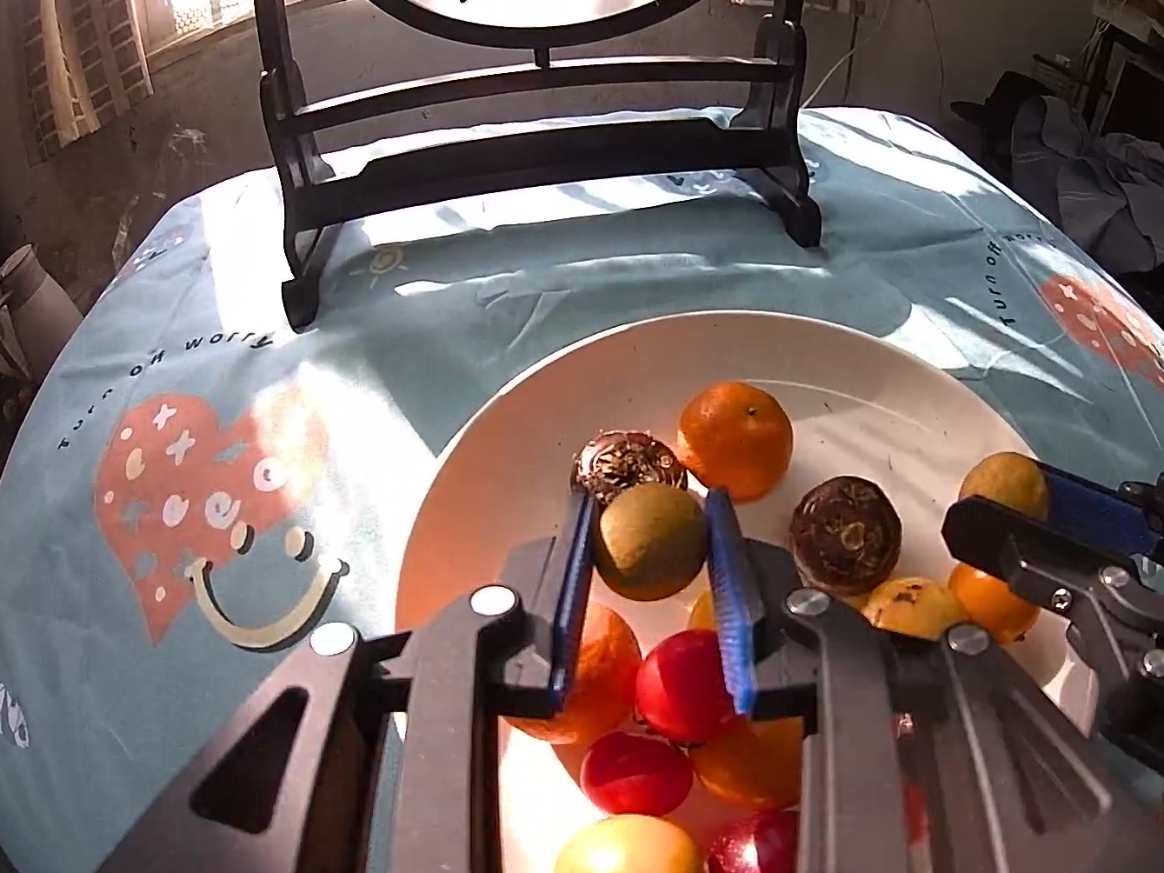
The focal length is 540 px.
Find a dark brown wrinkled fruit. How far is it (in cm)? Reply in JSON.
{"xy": [621, 458], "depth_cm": 18.8}
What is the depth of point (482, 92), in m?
0.292
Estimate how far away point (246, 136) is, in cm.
70.0
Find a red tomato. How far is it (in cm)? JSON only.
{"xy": [626, 772], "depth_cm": 11.2}
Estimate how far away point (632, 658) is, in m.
0.129
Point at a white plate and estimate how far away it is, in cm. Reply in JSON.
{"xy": [872, 411], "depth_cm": 23.4}
